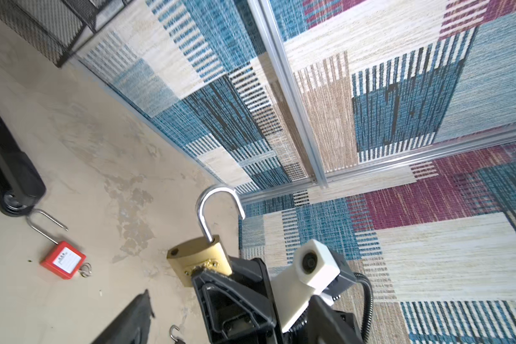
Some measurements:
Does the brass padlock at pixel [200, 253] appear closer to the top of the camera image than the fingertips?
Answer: Yes.
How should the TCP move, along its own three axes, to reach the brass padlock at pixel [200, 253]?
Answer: Left: 0.9 in, down: 1.5 in and forward: 2.9 in.
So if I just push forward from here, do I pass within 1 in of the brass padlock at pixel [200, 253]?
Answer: No.
